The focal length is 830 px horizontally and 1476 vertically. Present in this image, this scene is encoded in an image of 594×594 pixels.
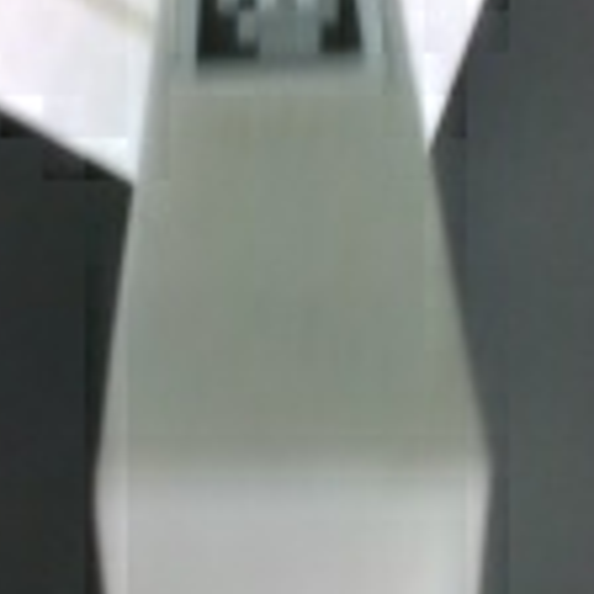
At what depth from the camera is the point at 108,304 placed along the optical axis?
229 millimetres

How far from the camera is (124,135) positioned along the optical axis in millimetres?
177

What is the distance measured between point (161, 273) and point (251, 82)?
0.022 meters

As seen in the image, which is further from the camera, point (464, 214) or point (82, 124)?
point (464, 214)

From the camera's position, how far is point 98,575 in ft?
0.868

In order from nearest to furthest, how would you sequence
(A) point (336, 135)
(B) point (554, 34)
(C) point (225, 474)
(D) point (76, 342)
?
(C) point (225, 474) → (A) point (336, 135) → (B) point (554, 34) → (D) point (76, 342)

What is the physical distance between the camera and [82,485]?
25.1 centimetres

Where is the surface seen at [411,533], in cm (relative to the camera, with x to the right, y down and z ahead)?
(1.0, 1.1, 7.2)

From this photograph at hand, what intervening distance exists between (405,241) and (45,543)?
200 millimetres

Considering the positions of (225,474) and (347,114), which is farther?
(347,114)

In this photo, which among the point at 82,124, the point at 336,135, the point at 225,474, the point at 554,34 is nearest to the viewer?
the point at 225,474

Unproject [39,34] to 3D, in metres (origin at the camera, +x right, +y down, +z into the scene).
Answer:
(-0.053, -0.030, 0.168)

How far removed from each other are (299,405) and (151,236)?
20mm

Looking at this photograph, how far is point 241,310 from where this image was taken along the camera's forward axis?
0.079 metres

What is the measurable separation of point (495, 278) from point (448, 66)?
0.210ft

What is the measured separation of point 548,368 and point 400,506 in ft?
0.605

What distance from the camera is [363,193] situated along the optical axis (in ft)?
0.288

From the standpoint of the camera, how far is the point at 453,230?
226 millimetres

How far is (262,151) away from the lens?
0.298 feet

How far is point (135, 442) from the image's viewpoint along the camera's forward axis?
2.81 inches

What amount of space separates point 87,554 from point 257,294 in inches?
7.72

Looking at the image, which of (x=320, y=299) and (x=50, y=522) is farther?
(x=50, y=522)

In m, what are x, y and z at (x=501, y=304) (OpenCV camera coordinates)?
(0.057, 0.001, 0.236)
